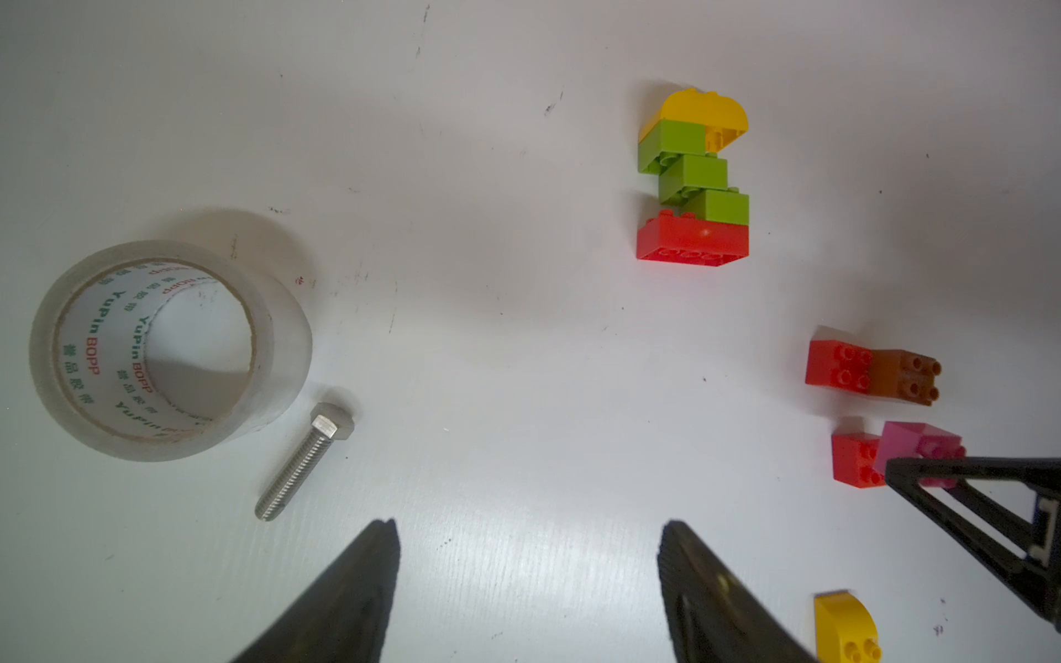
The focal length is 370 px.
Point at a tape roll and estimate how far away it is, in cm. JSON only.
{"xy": [97, 311], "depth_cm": 17.6}
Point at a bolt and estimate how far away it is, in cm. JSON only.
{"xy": [329, 420], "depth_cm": 20.1}
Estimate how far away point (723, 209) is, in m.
0.240
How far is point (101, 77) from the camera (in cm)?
20.9
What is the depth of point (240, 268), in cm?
17.9
